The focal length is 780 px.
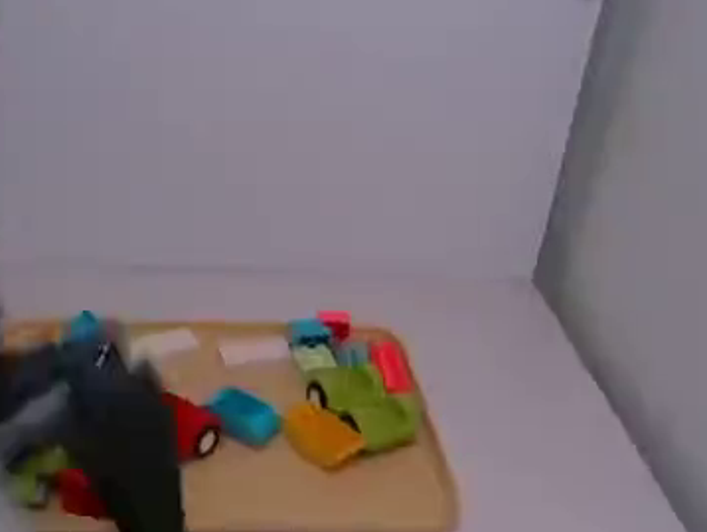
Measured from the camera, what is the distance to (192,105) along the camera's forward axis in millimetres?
779

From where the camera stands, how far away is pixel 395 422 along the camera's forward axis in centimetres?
60.9

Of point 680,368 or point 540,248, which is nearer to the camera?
point 680,368

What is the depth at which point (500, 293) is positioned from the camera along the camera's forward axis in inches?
34.68

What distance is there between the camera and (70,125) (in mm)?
772

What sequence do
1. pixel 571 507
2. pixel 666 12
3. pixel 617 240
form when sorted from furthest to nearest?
pixel 617 240 > pixel 666 12 > pixel 571 507

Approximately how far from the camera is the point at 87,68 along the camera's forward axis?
74.9cm

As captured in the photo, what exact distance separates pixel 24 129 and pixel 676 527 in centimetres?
68.3

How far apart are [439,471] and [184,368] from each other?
0.24 m

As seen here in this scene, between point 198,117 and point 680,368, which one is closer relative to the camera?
point 680,368

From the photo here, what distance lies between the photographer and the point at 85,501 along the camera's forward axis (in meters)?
0.50

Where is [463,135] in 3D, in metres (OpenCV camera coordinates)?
(0.109, -0.130, 0.826)

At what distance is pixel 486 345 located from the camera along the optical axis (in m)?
0.78

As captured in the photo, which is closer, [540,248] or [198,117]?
[198,117]

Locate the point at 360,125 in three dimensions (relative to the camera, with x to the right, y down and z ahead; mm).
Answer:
(5, -140, 809)

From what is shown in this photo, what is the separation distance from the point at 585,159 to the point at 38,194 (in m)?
0.58

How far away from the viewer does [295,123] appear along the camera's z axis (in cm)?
80.0

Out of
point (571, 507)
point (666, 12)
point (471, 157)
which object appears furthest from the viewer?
point (471, 157)

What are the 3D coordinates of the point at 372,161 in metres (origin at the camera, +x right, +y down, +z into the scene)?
(0.017, -0.106, 0.827)

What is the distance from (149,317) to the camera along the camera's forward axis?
75.2cm

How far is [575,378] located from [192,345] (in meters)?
0.36

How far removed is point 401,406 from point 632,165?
326 mm

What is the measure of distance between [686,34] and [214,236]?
47.4 cm
